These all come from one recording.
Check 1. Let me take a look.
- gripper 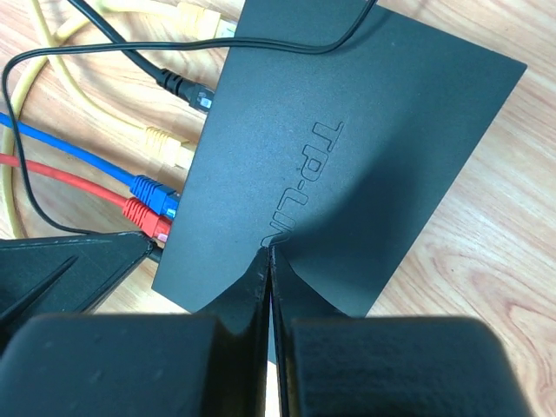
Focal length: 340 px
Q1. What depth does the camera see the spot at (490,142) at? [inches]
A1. The camera is separated from the spot at (490,142) by 5.3 in.

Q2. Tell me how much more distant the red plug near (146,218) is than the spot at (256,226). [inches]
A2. Seen from the camera, the red plug near (146,218) lies further off than the spot at (256,226) by about 1.1 in.

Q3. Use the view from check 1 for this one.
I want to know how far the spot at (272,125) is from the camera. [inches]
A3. The estimated depth of the spot at (272,125) from the camera is 5.3 in.

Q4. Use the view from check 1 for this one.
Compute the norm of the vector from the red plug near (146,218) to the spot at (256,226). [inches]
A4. The 3D distance between the red plug near (146,218) and the spot at (256,226) comes to 2.6 in.

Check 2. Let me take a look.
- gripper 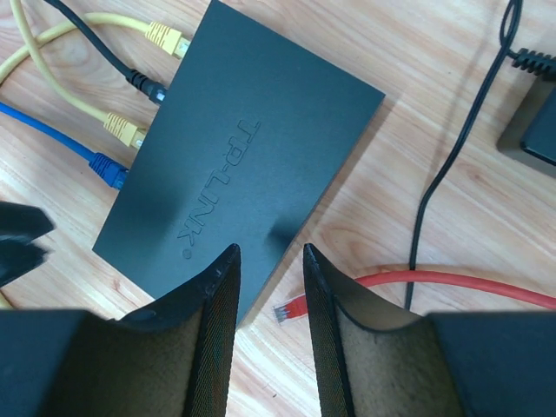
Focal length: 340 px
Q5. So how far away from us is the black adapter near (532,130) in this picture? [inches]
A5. The distance from the camera to the black adapter near (532,130) is 5.2 in.

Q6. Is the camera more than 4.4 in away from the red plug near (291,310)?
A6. Yes.

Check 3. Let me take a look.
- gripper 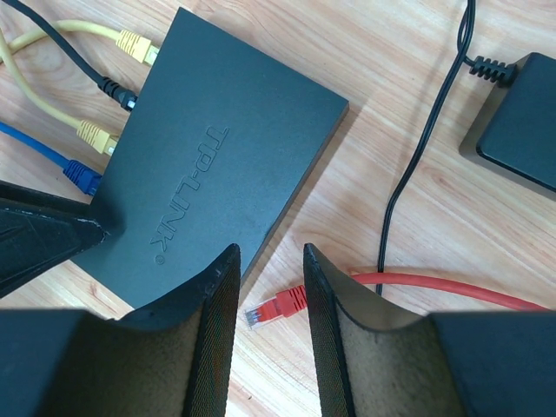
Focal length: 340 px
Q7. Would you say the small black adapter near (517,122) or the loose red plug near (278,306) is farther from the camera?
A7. Measured from the camera, the farther of the small black adapter near (517,122) and the loose red plug near (278,306) is the loose red plug.

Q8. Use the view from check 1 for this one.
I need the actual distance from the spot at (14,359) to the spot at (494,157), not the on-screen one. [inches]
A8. The distance separating the spot at (14,359) and the spot at (494,157) is roughly 6.3 in.

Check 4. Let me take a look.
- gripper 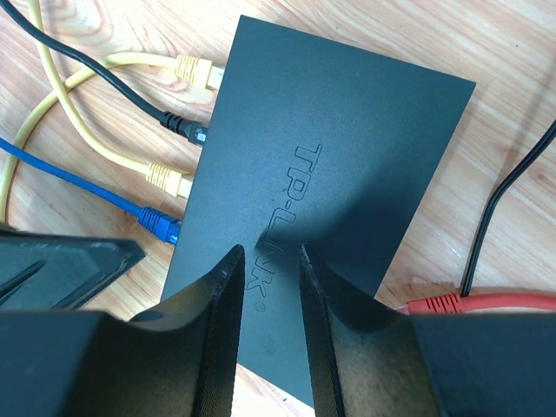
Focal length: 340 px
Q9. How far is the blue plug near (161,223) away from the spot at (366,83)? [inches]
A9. The vector from the blue plug near (161,223) to the spot at (366,83) has a length of 5.0 in.

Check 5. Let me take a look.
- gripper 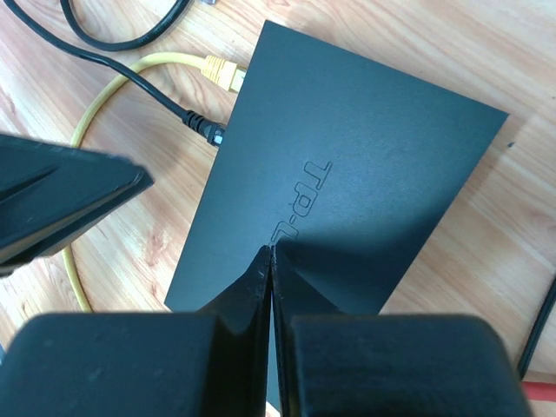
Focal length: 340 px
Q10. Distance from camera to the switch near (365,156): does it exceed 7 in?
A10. No.

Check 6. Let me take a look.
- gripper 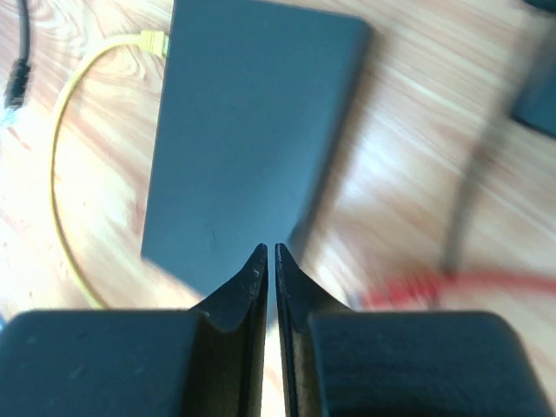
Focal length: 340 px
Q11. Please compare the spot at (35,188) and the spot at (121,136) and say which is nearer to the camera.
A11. For the spot at (35,188) versus the spot at (121,136), closer to the camera is the spot at (121,136).

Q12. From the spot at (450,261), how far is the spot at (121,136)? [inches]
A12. The Euclidean distance from the spot at (450,261) to the spot at (121,136) measures 8.8 in.

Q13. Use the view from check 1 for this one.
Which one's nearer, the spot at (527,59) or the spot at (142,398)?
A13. From the camera's viewpoint, the closer of the spot at (527,59) and the spot at (142,398) is the spot at (142,398).

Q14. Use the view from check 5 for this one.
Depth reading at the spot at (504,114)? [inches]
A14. The scene depth at the spot at (504,114) is 4.0 in.

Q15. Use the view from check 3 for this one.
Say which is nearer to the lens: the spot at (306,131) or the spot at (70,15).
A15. Comparing the spot at (306,131) and the spot at (70,15), the smaller distance from the camera belongs to the spot at (306,131).

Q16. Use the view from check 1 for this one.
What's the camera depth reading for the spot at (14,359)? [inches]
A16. The z-distance from the camera to the spot at (14,359) is 1.3 in.

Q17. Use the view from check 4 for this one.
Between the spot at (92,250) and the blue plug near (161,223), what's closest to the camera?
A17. Of the spot at (92,250) and the blue plug near (161,223), the camera is closer to the spot at (92,250).

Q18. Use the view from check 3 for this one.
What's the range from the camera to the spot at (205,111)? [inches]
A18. Along the camera's viewing axis, the spot at (205,111) is 6.7 in out.

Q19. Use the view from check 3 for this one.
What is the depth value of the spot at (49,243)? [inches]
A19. The distance between the lens and the spot at (49,243) is 6.4 in.

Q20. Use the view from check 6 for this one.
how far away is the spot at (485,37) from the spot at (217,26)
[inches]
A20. In the real scene, the spot at (217,26) and the spot at (485,37) are separated by 4.4 in, point to point.

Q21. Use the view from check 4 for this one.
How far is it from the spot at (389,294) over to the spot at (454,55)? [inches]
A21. The spot at (389,294) and the spot at (454,55) are 4.4 in apart.

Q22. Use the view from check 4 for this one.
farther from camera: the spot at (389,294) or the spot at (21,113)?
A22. Out of the spot at (389,294) and the spot at (21,113), the one further from the camera is the spot at (21,113).

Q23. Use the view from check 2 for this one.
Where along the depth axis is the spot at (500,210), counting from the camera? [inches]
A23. The spot at (500,210) has a depth from the camera of 6.5 in.

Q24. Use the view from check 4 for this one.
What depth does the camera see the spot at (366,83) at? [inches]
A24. The spot at (366,83) sits 5.0 in from the camera.

